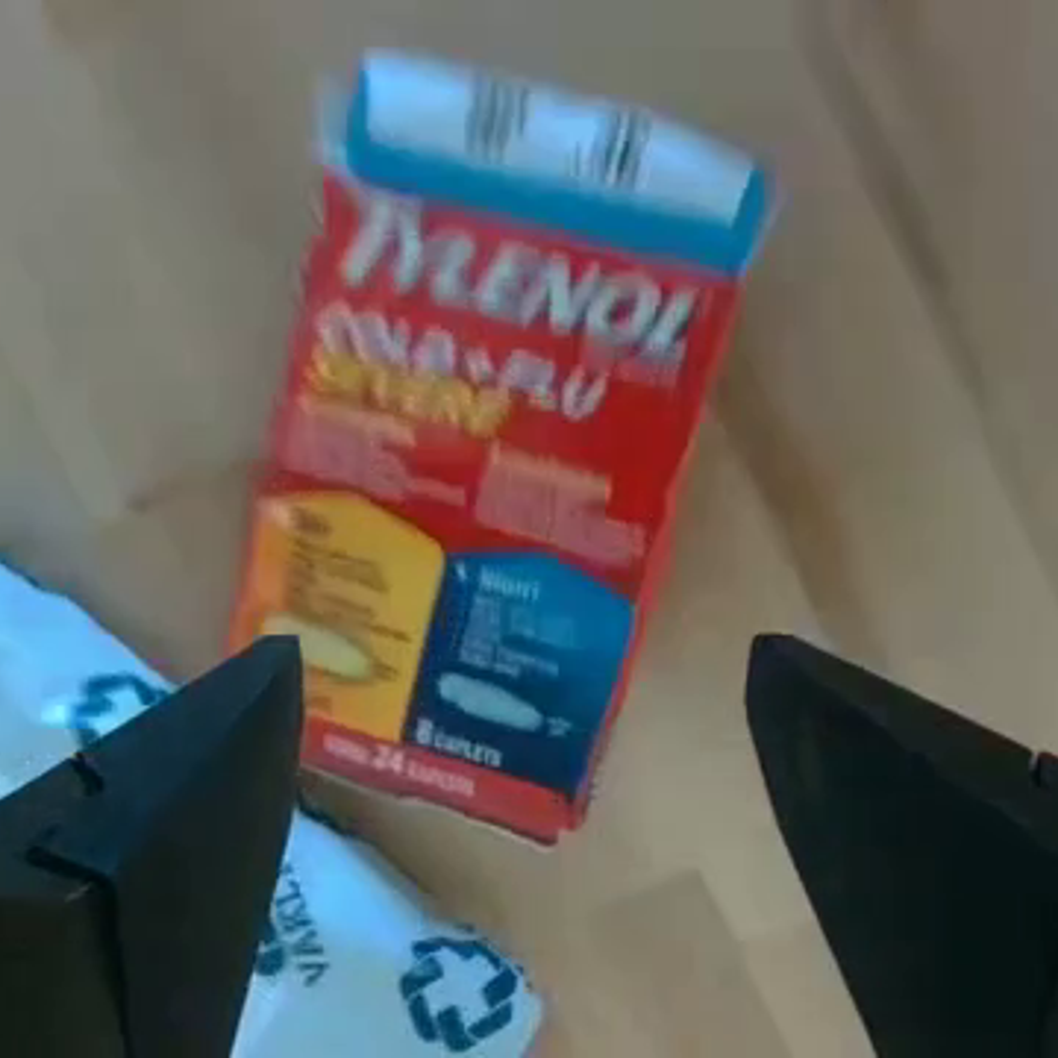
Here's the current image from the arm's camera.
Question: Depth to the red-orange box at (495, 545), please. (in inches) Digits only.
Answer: 7.2

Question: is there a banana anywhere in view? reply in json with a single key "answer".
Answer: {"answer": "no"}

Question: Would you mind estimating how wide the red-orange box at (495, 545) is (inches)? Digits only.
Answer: 3.0

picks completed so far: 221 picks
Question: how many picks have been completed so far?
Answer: 221 picks have been completed so far.

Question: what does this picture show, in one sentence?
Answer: a gripper's two black fingers are over a wooden surface with a red medicine box and a white printed package on it.

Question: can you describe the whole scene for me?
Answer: a red tylenol cold + flu severe box with a blue and white top end lies on a light wood surface. a white plastic-looking package with dark recycling-style symbols sits at the lower left. two black gripper fingers poke in from the left and right sides near the bottom.

